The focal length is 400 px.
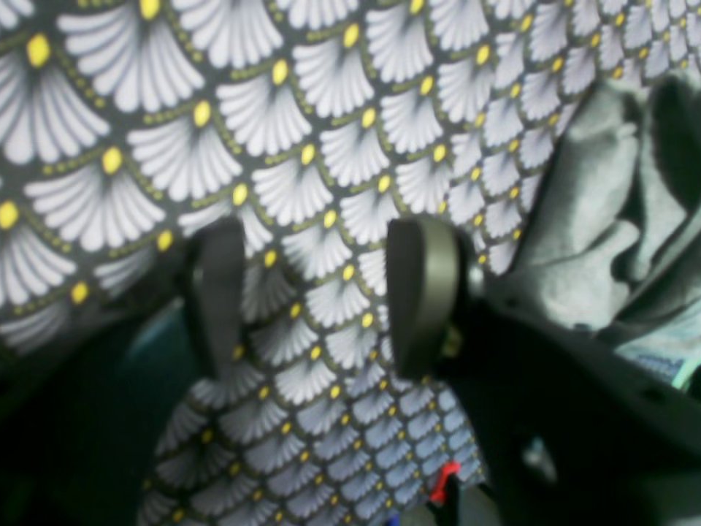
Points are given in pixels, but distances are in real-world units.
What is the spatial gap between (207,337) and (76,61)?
0.244ft

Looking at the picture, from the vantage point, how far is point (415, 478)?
11.03 inches

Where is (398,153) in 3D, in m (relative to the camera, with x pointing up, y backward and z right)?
(0.043, -0.160, 0.019)

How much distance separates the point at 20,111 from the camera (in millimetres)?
88

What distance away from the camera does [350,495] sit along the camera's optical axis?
0.238m

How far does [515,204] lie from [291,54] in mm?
153

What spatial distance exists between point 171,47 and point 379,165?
0.083 meters

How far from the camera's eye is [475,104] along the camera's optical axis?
174 millimetres

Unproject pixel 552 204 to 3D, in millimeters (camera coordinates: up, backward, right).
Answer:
(32, -232, 112)

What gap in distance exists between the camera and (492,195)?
0.687ft

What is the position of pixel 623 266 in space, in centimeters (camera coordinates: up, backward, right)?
(-0.2, -24.8, 16.2)

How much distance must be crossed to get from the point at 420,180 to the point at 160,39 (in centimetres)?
11.0

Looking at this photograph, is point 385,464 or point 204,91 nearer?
point 204,91

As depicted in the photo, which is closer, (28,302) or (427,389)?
(28,302)

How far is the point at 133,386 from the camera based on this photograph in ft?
0.237

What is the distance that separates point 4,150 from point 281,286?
92mm

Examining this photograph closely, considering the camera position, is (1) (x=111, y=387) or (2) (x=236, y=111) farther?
(2) (x=236, y=111)

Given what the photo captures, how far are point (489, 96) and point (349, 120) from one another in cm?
7.4

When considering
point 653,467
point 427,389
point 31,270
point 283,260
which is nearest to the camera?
point 653,467

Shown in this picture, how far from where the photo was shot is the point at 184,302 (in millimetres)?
84

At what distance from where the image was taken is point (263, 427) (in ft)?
0.569

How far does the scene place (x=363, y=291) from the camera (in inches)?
7.02

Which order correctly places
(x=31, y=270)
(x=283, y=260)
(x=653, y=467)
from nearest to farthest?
1. (x=653, y=467)
2. (x=31, y=270)
3. (x=283, y=260)
